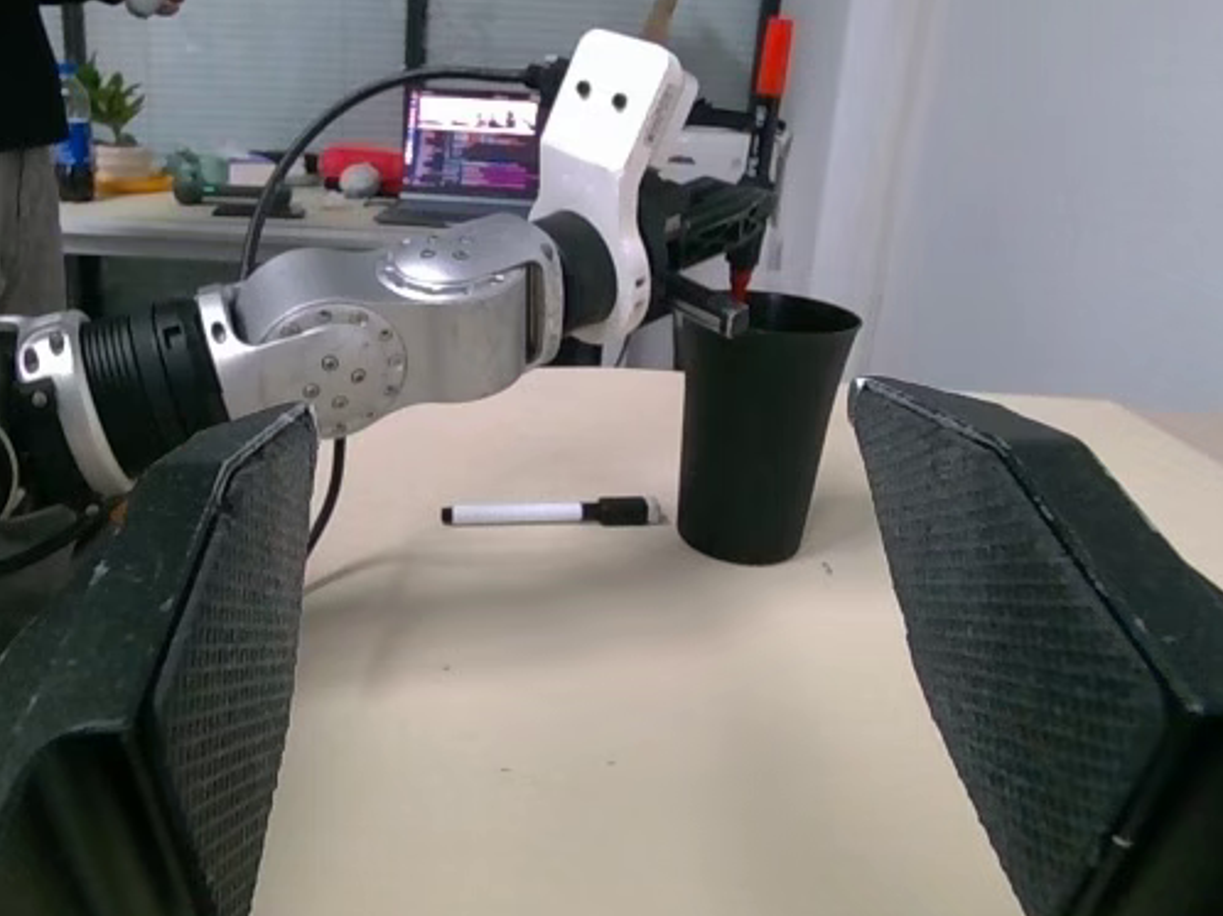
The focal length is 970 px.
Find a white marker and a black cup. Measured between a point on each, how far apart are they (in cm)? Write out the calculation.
White marker: pixel (612, 509), depth ≈ 47.4 cm
Black cup: pixel (760, 386), depth ≈ 40.6 cm
Offset across the image ≈ 8.1 cm
Depth offset = 47.4 - 40.6 = 6.8 cm
Total distance = √(offset across the image² + depth offset²) = √(8.1² + 6.8²) = 10.6 cm
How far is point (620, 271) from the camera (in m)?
0.364
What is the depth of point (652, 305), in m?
0.390
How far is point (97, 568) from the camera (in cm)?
6.7
